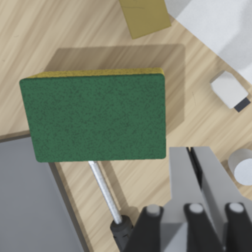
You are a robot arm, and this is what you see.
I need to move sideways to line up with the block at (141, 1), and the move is 2.9 cm left.
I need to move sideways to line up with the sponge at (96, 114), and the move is 6.5 cm left.
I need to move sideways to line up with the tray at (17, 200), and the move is 16.7 cm left.
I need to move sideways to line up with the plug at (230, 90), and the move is 4.7 cm right.
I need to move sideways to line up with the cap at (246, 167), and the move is 6.7 cm right.
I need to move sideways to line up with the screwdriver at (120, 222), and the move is 5.4 cm left.
